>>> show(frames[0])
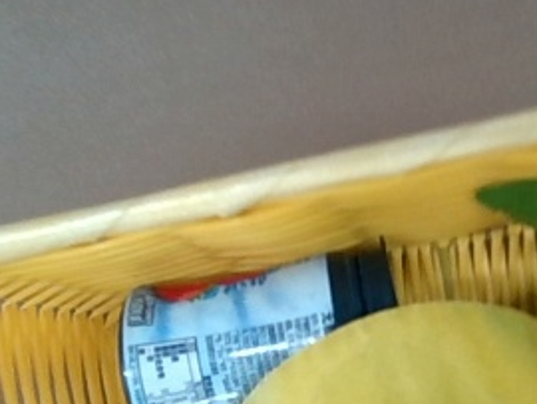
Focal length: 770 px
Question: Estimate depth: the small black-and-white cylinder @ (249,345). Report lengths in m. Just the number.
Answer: 0.212

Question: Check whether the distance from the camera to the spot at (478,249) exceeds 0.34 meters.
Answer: No.

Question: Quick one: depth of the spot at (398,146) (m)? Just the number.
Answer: 0.184

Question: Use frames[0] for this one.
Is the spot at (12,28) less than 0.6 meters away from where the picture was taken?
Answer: Yes.

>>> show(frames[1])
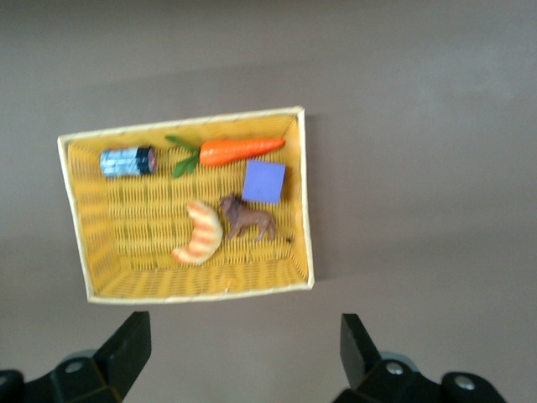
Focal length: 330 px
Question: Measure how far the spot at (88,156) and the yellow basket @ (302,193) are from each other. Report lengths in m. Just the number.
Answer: 0.366

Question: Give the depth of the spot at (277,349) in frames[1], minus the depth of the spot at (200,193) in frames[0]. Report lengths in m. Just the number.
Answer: 0.421

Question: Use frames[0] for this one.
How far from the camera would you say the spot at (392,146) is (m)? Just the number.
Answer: 0.184

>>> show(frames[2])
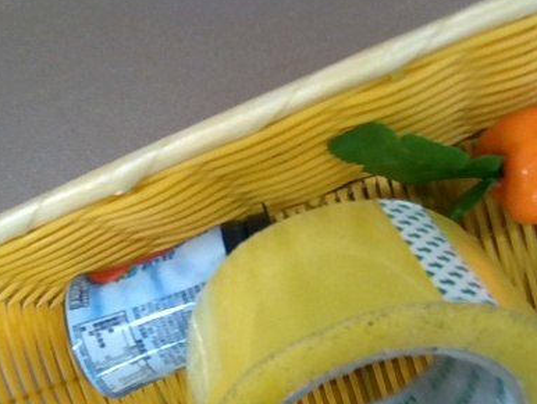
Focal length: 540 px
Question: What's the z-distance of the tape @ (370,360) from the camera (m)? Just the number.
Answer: 0.128

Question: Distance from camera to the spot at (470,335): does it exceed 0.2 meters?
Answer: No.

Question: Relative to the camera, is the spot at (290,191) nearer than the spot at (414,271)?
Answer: No.

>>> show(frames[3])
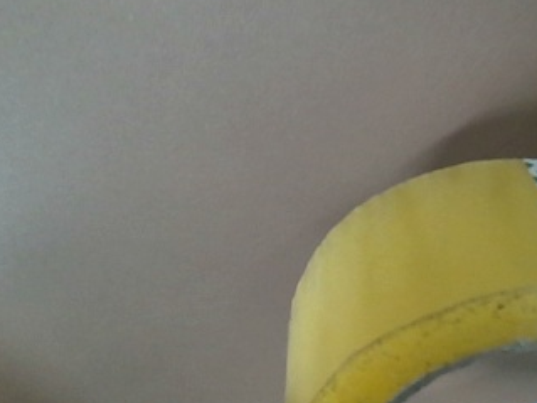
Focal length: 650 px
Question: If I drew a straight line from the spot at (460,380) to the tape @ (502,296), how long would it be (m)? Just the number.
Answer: 0.140

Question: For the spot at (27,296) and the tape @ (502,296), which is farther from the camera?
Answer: spot at (27,296)

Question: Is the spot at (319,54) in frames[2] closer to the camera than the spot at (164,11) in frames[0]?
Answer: Yes.

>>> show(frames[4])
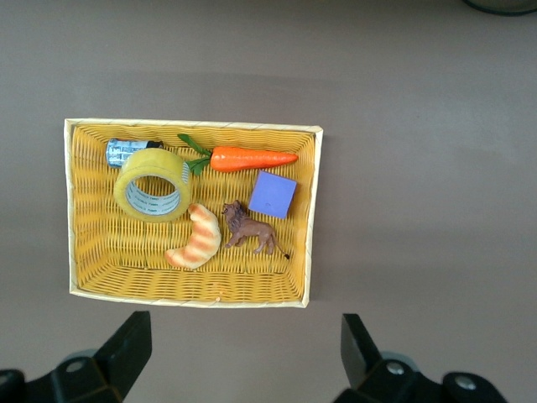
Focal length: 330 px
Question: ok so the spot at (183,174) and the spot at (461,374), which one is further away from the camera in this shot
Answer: spot at (183,174)

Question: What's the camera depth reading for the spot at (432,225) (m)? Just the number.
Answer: 0.581

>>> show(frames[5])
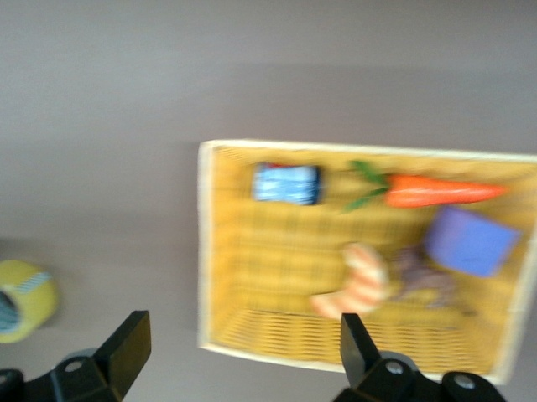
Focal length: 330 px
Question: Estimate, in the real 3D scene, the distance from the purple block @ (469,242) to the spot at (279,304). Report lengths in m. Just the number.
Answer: 0.259

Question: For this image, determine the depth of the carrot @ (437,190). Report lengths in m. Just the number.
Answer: 0.382

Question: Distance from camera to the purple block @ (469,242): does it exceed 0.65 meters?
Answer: No.

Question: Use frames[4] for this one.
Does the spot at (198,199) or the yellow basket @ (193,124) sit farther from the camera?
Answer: spot at (198,199)

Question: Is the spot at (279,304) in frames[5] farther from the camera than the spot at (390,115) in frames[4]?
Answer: No.

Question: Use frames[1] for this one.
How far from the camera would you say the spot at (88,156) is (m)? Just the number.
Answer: 0.546

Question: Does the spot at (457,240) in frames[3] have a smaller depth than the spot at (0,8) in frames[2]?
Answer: Yes.

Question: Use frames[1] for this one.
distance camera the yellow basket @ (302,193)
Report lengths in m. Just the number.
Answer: 0.499

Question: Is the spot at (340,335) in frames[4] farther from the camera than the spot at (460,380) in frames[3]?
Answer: Yes.

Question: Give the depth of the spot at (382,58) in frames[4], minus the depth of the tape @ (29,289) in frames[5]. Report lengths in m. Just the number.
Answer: 0.073

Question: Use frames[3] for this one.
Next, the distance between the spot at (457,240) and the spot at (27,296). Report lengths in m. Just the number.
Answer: 0.226

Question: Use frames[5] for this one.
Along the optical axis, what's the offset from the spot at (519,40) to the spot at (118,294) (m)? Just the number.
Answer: 0.121

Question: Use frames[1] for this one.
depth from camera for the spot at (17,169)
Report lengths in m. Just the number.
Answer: 0.583

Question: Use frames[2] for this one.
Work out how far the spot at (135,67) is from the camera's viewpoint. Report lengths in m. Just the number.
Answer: 0.224

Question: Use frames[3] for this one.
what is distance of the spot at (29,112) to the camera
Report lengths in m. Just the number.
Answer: 0.253

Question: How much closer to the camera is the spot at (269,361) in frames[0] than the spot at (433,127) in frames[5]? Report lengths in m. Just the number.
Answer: 0.187

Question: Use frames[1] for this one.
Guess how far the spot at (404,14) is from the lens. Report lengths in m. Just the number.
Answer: 0.527

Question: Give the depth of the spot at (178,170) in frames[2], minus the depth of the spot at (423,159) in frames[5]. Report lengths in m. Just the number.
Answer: -0.188

